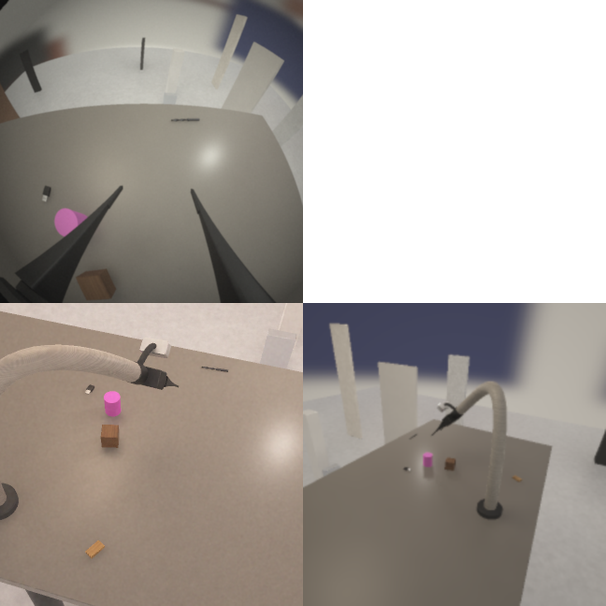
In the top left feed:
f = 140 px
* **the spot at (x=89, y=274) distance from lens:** 5.1 inches
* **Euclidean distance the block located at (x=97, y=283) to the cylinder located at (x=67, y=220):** 3.9 inches
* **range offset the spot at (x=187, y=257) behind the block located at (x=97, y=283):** 2.3 inches
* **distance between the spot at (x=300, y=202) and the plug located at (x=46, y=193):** 25.9 inches
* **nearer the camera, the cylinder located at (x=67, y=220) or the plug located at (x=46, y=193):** The cylinder
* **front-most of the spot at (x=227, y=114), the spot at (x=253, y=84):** The spot at (x=227, y=114)
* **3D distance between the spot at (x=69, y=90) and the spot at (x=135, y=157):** 97.0 inches
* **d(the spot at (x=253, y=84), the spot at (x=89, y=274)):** 68.8 inches
